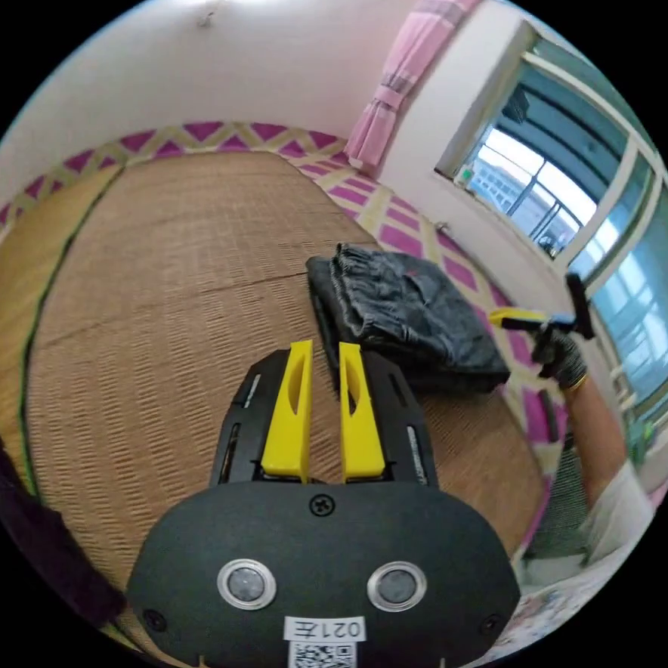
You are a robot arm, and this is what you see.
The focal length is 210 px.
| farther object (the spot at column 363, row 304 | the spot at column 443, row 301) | the spot at column 443, row 301 |
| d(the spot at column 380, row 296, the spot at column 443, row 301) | 18.0 centimetres |
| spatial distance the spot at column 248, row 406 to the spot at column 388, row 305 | 28.5 centimetres |
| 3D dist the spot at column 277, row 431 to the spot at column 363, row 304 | 26.4 centimetres |
